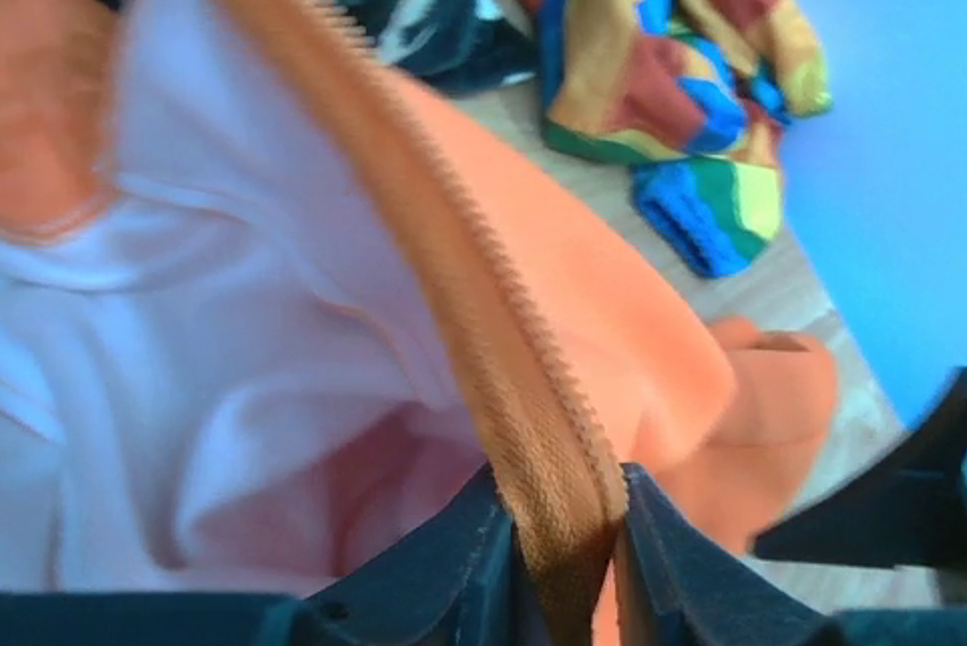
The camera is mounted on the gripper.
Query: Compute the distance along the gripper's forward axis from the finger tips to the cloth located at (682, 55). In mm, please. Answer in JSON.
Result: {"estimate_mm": 385}
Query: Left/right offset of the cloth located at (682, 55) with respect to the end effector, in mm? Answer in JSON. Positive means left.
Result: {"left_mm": -61}
